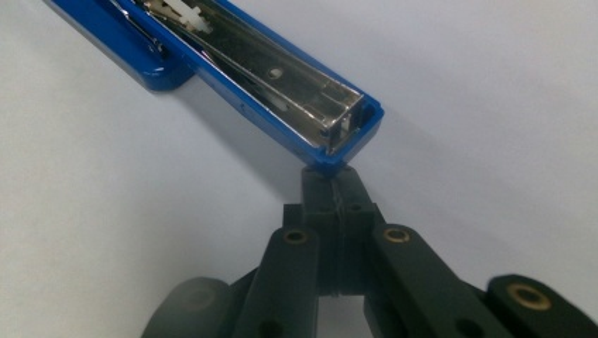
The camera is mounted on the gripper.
Measured from the camera, the stapler at pixel (247,78) is 11 cm away.
The depth of the point at (161,97) is 14 cm.
The point at (477,38) and the point at (313,106) differ in depth, and the closer of them is the point at (313,106).
Along the camera's viewing axis, the point at (160,275) is 11 cm out.
